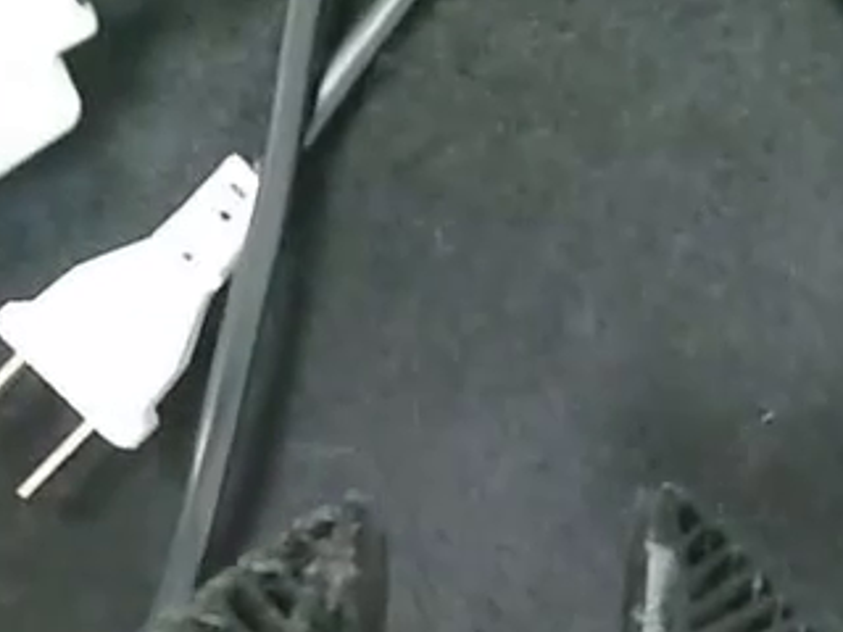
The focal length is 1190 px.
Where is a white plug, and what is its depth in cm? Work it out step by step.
Pixel: (111, 330)
Edge pixels: (79, 263), (164, 393)
Apparent size = sqrt((164 - 79)^2 + (393 - 263)^2) = 155 px
Actual size ≈ 2.0 cm
Distance = focal length * actual size / apparent size = 1190 * 2.0 / 155 = 15.4 cm
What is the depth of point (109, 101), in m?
0.159
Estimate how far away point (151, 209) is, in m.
0.160
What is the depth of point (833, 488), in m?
0.159
